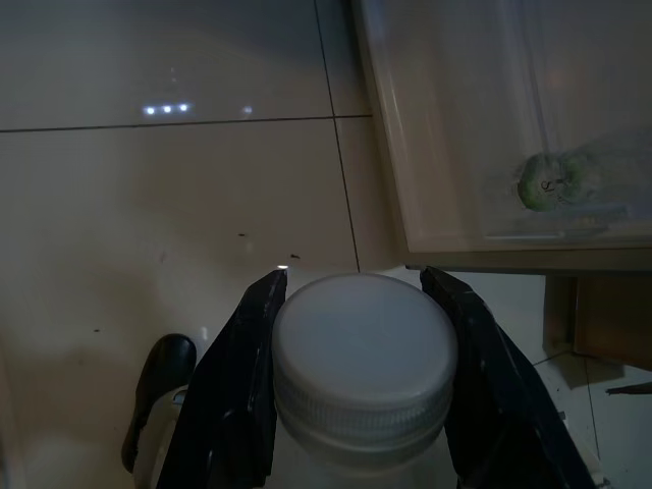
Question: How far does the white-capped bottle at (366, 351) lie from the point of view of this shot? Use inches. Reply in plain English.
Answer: The white-capped bottle at (366, 351) lies at roughly 2.9 in from the camera.

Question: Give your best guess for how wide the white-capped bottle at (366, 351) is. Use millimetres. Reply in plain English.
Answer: Side to side, the width of the white-capped bottle at (366, 351) is about 32 mm.

